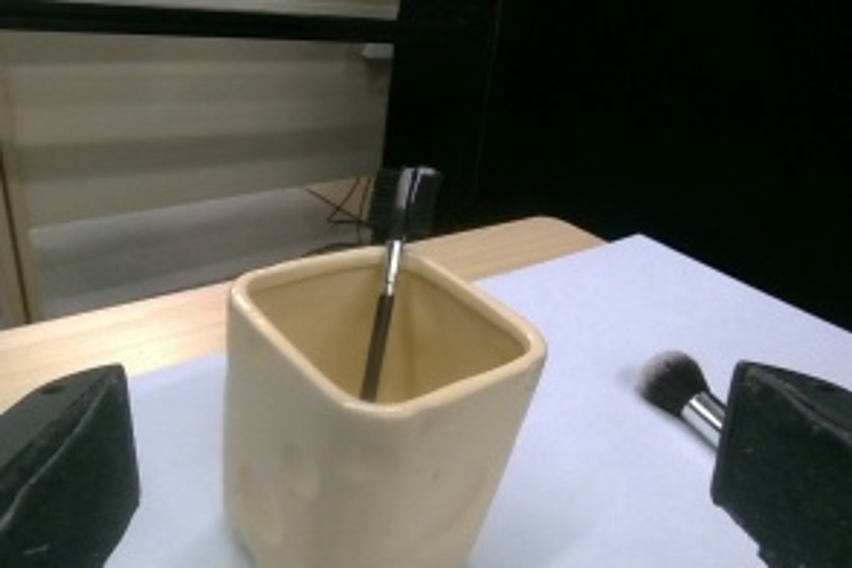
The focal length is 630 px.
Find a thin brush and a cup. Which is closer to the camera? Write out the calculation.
Thin brush: pixel (673, 383), depth ~ 35.8 cm
Cup: pixel (360, 479), depth ~ 16.9 cm
Compare the depths: 16.9 < 35.8
Closer to the camera: cup
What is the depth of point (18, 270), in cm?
136.7
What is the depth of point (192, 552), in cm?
24.1
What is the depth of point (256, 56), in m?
1.483
